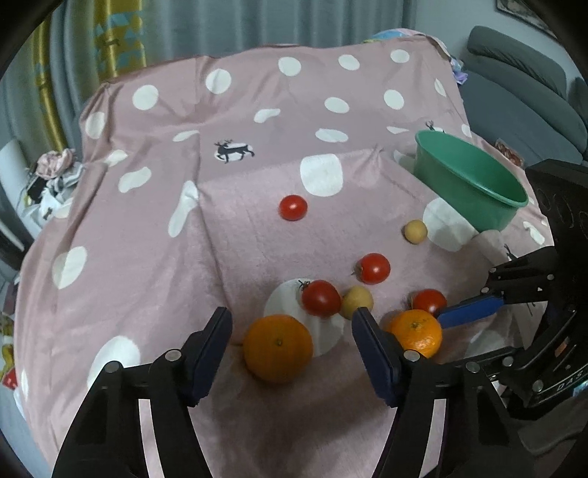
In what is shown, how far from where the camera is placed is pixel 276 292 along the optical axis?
19.3cm

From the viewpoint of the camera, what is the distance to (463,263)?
0.191 m

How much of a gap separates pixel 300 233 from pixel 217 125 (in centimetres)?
40.7

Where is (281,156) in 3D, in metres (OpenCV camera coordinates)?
(-0.018, -0.153, 0.344)

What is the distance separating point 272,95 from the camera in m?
0.487

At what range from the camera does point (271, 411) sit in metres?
0.121

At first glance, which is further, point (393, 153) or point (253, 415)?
point (393, 153)

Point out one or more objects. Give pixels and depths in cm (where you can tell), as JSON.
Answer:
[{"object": "grey sofa", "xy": [522, 85]}, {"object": "lone tomato", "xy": [293, 208], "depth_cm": 24.0}, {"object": "pink spotted blanket", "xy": [147, 235], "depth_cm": 23.3}, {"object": "green bowl", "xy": [470, 180]}, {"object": "yellow fruit", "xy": [415, 231], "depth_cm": 21.8}]

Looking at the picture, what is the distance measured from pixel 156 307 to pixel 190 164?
237mm

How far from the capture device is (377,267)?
0.185 meters

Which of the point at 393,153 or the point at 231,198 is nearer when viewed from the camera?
the point at 231,198

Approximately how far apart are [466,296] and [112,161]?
66.3cm

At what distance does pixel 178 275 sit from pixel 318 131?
394 mm

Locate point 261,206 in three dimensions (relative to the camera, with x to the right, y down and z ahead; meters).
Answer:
(-0.036, -0.052, 0.259)

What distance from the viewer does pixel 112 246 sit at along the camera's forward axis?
0.221 meters

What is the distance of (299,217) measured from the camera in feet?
0.810

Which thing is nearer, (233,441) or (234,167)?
(233,441)

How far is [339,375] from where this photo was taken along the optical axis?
5.67 inches
